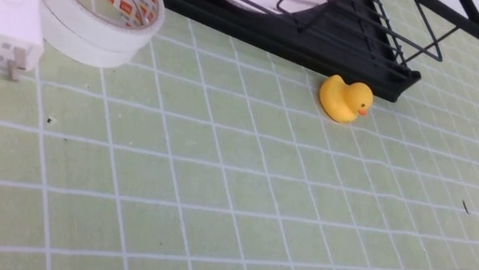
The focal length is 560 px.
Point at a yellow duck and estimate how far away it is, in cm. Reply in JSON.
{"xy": [346, 102], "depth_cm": 56.6}
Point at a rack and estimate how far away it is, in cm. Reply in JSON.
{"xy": [346, 36], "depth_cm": 64.3}
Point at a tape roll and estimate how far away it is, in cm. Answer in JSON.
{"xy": [95, 39], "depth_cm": 38.7}
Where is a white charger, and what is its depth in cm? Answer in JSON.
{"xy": [0, 34], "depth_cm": 33.5}
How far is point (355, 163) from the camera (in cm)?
56.2
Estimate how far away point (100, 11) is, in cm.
44.1
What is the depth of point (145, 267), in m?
0.346
